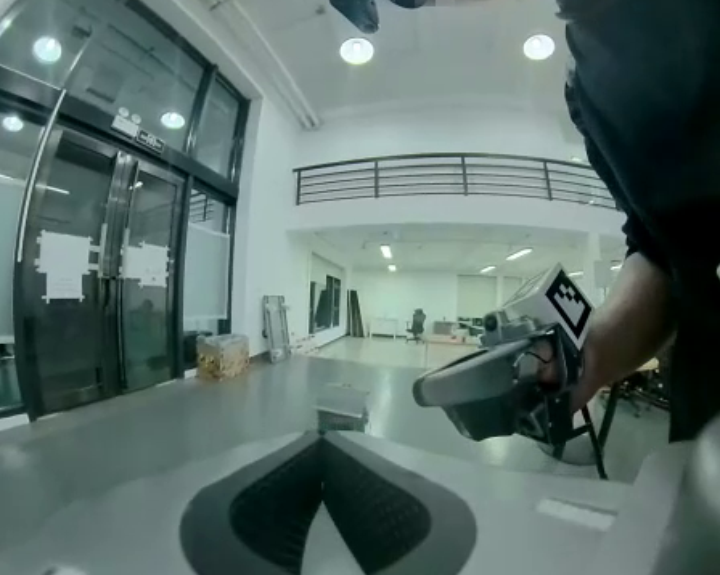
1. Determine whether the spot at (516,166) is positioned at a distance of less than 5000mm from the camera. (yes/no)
yes
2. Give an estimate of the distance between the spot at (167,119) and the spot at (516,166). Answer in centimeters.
490.2cm
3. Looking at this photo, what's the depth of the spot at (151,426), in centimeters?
117.2cm
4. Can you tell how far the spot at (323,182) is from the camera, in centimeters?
421.2cm
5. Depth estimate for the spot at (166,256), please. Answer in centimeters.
207.9cm
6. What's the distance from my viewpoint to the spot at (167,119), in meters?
1.965m
